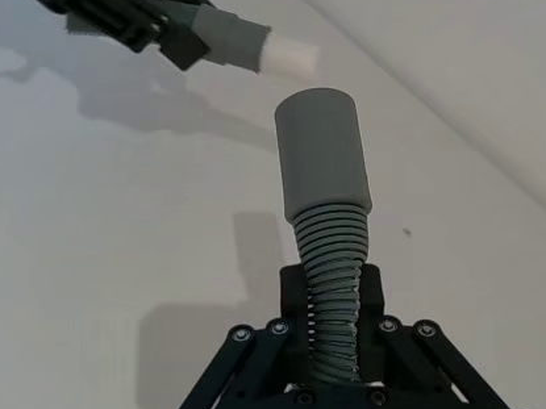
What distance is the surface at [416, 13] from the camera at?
Roughly 46.2 cm.

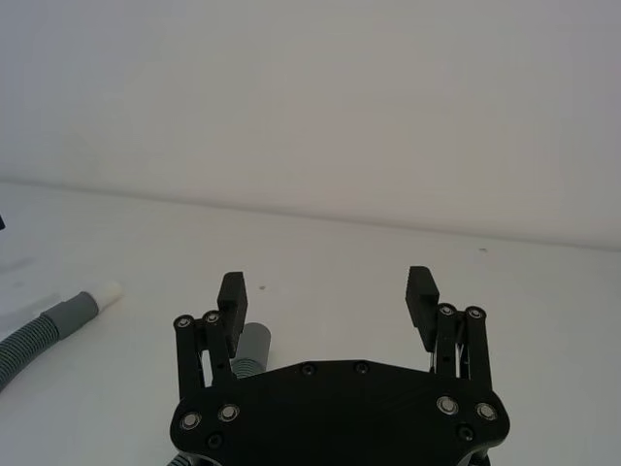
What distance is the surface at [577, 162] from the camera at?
Roughly 41.7 cm.

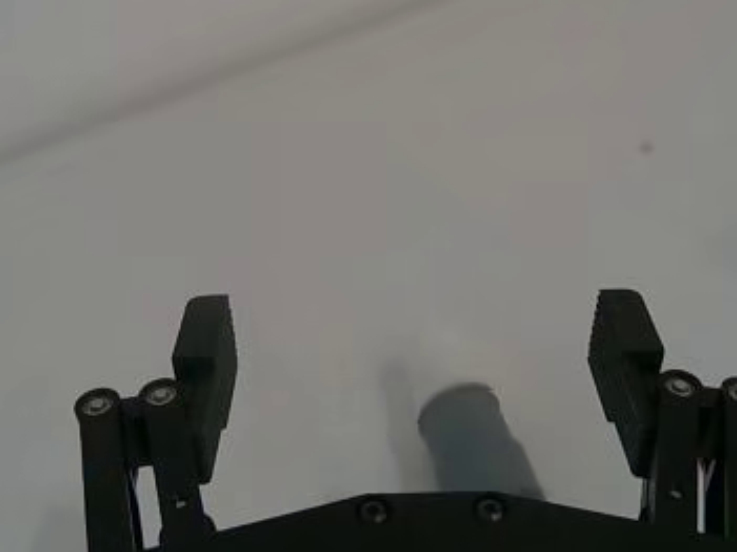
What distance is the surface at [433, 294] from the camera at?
Roughly 29.2 cm.

